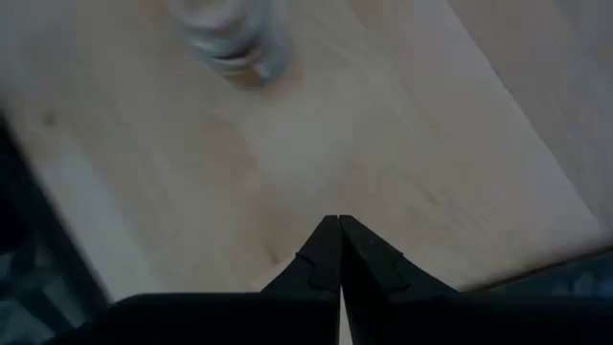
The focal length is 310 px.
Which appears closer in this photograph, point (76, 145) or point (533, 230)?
point (533, 230)

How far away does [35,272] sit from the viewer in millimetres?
185

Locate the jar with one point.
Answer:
[229,34]

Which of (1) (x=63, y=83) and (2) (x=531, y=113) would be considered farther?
(1) (x=63, y=83)

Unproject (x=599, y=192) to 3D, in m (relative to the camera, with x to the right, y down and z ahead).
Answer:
(0.147, 0.009, 0.155)

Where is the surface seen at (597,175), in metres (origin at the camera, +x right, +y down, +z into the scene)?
(0.146, 0.001, 0.155)

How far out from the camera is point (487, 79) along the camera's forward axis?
16.1cm

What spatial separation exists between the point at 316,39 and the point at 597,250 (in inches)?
7.13

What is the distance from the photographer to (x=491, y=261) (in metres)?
0.160

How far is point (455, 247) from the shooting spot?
16.2 cm

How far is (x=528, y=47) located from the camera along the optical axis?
15.9 centimetres

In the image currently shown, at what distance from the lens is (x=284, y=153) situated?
171 millimetres

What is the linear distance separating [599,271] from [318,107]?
16.2 centimetres

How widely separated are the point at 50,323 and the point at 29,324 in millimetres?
13

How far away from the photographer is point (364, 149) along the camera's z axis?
16.7cm

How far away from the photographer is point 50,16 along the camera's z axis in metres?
0.182

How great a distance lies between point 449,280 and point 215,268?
0.128m

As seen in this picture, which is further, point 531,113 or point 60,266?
point 60,266
